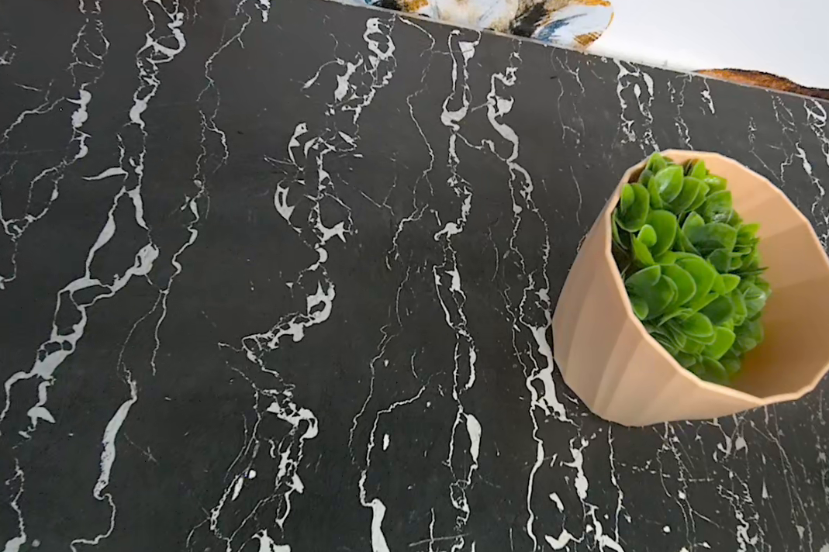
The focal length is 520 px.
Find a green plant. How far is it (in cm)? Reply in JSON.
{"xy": [684, 244], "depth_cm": 25.0}
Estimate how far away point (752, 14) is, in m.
0.49
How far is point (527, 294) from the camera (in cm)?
36.7
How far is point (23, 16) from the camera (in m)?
0.35
